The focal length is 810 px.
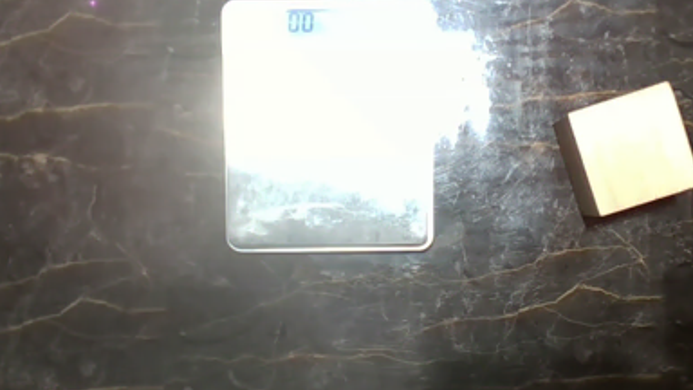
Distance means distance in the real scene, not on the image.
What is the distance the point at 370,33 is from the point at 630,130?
0.459 ft

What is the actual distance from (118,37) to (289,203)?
0.409 ft

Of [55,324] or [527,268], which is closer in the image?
[527,268]

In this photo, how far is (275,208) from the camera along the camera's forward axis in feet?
1.365

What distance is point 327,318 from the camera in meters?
0.426

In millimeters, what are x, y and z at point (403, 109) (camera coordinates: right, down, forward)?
(29, -44, 415)

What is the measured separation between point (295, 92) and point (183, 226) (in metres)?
0.091

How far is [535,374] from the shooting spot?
41.3 centimetres

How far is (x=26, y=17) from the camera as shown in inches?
17.51

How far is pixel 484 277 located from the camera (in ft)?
1.368

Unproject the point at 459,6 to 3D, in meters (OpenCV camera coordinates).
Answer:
(0.058, -0.097, 0.420)

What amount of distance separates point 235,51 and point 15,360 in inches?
7.77

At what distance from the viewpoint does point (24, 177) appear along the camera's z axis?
444 millimetres

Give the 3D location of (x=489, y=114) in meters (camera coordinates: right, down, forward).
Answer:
(0.074, -0.042, 0.418)

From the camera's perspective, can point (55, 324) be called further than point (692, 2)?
Yes

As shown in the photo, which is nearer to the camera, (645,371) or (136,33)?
(645,371)

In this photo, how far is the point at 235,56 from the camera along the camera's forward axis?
16.64 inches

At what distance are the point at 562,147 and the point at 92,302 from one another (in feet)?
0.837

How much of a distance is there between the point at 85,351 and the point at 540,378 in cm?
23.7

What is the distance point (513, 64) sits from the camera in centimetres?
41.7

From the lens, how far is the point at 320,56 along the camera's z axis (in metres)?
0.419
